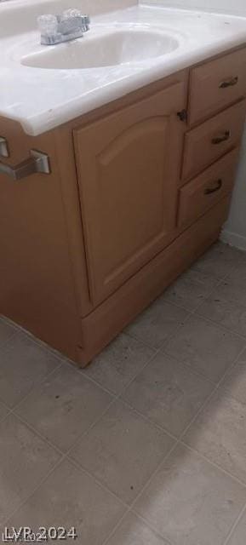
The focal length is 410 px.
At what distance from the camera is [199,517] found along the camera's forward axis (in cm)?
92

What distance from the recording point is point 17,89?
30.4 inches

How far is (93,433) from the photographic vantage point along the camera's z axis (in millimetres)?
1074

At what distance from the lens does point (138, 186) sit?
1.02 m

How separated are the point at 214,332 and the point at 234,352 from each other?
0.09m

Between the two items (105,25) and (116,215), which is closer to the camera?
(116,215)

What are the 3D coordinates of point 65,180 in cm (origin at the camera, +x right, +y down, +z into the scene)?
(-11, -18, 79)

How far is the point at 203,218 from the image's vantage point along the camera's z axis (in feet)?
4.71

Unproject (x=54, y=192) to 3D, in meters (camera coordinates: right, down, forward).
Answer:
(-0.14, -0.16, 0.81)

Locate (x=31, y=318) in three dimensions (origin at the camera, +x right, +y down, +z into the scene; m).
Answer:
(-0.28, 0.14, 1.23)

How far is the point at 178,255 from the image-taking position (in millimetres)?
1406

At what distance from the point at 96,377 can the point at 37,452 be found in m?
0.26

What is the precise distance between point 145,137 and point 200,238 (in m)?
0.61

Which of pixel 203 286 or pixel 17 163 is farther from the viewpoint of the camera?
pixel 203 286

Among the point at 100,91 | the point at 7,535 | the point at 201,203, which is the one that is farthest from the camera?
the point at 201,203

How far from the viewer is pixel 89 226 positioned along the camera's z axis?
906 millimetres

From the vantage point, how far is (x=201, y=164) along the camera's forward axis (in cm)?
125

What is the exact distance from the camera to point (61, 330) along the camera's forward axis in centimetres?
115

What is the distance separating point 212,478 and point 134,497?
19 centimetres

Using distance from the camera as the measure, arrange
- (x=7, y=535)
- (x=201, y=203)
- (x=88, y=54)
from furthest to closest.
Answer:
1. (x=201, y=203)
2. (x=88, y=54)
3. (x=7, y=535)

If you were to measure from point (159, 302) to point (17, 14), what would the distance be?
97 cm

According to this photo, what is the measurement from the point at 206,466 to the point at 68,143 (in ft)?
2.69

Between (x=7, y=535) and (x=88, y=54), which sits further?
(x=88, y=54)
